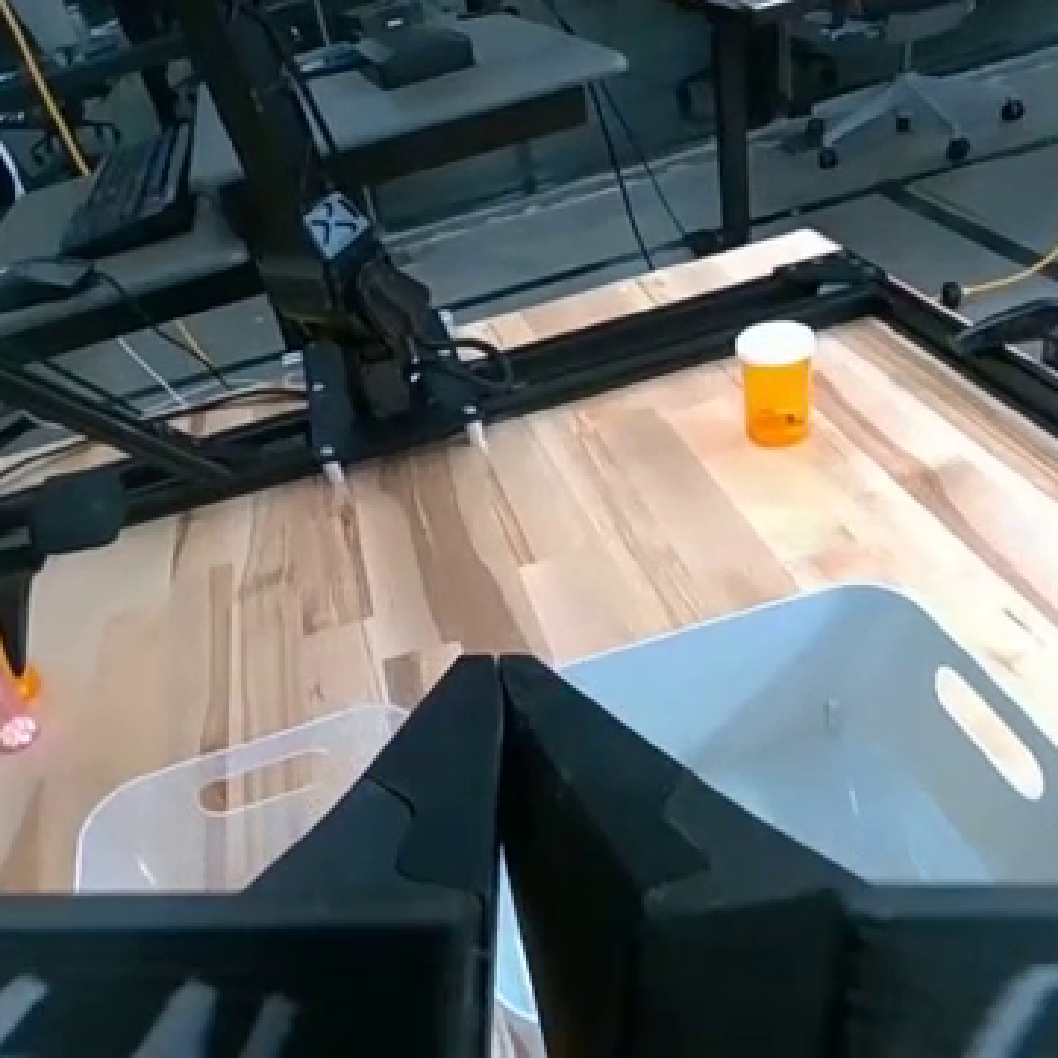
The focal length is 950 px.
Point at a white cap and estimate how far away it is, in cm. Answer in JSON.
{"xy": [771, 342], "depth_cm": 58.3}
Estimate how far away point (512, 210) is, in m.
3.619
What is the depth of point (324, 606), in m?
0.576
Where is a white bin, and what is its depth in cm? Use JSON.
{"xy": [786, 695], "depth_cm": 39.8}
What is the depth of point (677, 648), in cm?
37.7
